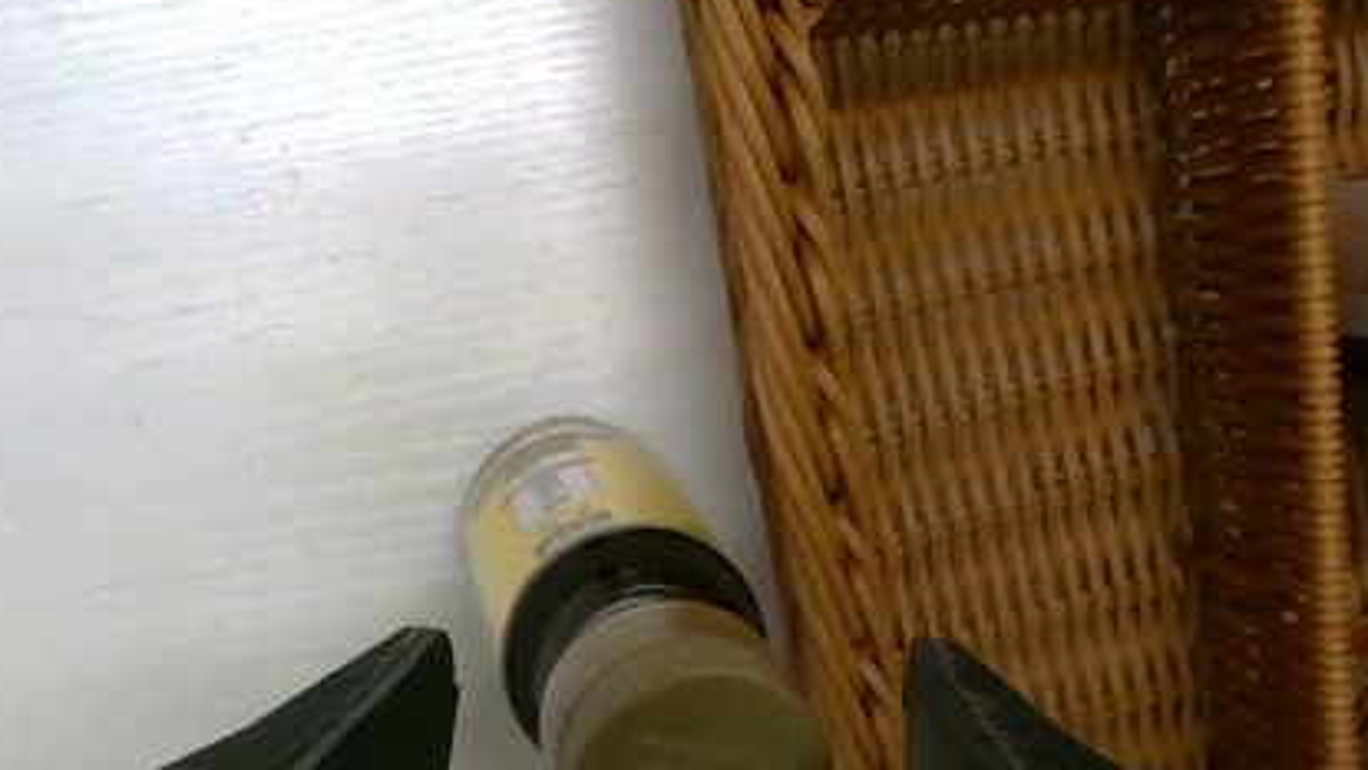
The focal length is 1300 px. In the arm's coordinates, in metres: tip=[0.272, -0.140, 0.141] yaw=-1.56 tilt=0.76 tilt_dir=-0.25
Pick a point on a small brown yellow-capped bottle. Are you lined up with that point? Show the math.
Small brown yellow-capped bottle: at (662, 708)
Going straight down, the gripper lands at: (671, 663)
Gap right in the picture: about -0.004 m
Gap up in the picture: about 0.001 m
Picture right, in the arm's axes = (cos(yaw), sin(yaw)) = (cos(-1.56), sin(-1.56)) = (0.011, -1.000)
Picture up, in the arm's axes = (-sin(yaw), cos(yaw)) = (1.000, 0.011)
Move = gap right * picture right + gap up * picture up = -0.004 * (0.011, -1.000) + 0.001 * (1.000, 0.011) = (0.001, 0.004) m
New position = tip + move = (0.272, -0.140) + (0.001, 0.004) = (0.273, -0.136) m
Length of the move = sqrt(0.001^2 + 0.004^2) = 0.004 m
Lined up (within 0.02 m)? 0.004 < 0.02, so yes
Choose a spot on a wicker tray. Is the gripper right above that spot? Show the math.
Wicker tray: at (1006, 213)
Going straight down, the gripper lands at: (671, 663)
Gap right in the picture: about 0.097 m
Gap up in the picture: about 0.062 m
Picture right, in the arm's axes = (cos(yaw), sin(yaw)) = (cos(-1.56), sin(-1.56)) = (0.011, -1.000)
Picture up, in the arm's axes = (-sin(yaw), cos(yaw)) = (1.000, 0.011)
Move = gap right * picture right + gap up * picture up = 0.097 * (0.011, -1.000) + 0.062 * (1.000, 0.011) = (0.063, -0.096) m
New position = tip + move = (0.272, -0.140) + (0.063, -0.096) = (0.335, -0.236) m
Length of the move = sqrt(0.063^2 + (-0.096)^2) = 0.115 m
Lined up (within 0.02 m)? 0.115 >= 0.02, so no
